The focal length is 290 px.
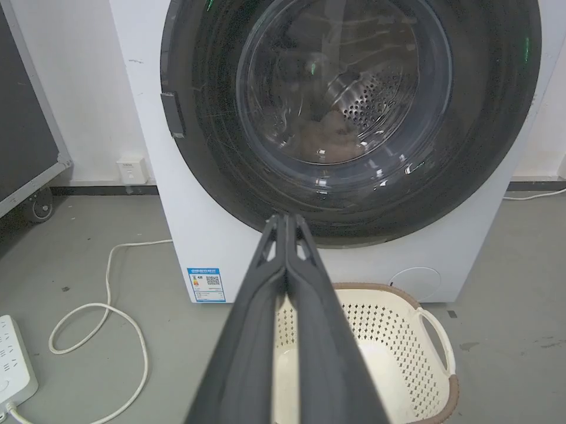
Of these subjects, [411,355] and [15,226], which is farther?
[15,226]

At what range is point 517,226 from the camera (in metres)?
0.910

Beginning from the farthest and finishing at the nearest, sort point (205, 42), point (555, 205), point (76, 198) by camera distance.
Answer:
point (76, 198), point (555, 205), point (205, 42)

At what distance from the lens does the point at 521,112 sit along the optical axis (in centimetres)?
35.7

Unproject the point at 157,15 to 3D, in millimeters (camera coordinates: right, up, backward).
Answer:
(-162, 253, -358)

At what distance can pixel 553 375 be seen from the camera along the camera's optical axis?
1.733 feet

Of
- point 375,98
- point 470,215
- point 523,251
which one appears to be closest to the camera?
point 375,98

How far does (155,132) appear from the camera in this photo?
17.56 inches

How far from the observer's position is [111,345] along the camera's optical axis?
0.631m

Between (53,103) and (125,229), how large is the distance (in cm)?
52.3

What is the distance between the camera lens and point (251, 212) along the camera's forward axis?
1.583 feet

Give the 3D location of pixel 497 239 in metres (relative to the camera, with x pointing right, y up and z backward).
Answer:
(0.663, -0.087, -0.859)

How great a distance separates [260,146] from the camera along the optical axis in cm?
47.6

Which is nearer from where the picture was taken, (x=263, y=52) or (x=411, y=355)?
(x=263, y=52)

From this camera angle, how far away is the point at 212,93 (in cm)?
40.0

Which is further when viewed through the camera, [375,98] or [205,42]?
[375,98]

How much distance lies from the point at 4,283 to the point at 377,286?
100.5cm

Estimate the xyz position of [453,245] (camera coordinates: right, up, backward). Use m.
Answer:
(0.333, -0.067, -0.552)

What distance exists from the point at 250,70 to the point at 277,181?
174 millimetres

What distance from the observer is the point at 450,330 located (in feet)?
2.049

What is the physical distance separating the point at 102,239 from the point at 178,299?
0.424 m

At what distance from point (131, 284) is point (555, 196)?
149.7 centimetres

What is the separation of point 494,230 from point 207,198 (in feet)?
2.947
